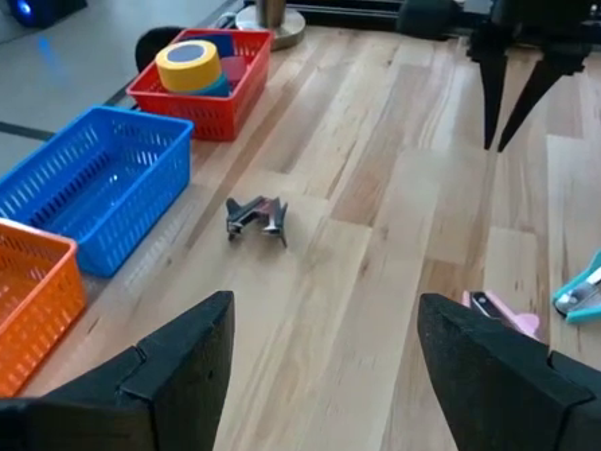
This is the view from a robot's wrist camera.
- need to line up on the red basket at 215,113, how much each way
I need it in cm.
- Left by 8.3 cm / up by 3.2 cm.
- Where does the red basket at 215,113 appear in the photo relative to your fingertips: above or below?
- Above.
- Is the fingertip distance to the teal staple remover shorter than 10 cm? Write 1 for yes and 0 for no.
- 0
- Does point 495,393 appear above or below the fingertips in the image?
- Below.
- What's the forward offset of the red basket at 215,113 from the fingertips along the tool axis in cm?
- 34.5 cm.
